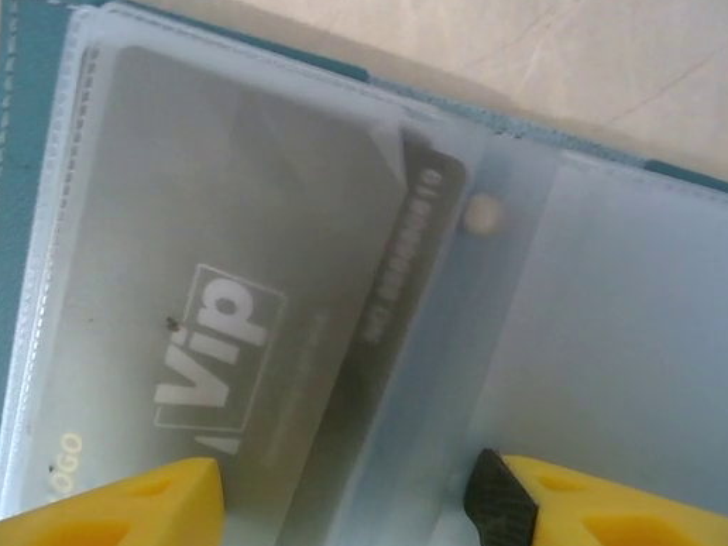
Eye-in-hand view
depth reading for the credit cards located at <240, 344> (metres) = 0.090
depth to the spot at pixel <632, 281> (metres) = 0.089
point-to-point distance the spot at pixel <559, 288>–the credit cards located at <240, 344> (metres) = 0.052
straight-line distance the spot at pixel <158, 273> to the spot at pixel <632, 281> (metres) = 0.075
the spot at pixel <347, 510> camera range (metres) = 0.093
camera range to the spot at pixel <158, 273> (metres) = 0.088
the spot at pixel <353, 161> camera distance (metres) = 0.088
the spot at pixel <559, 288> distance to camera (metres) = 0.090
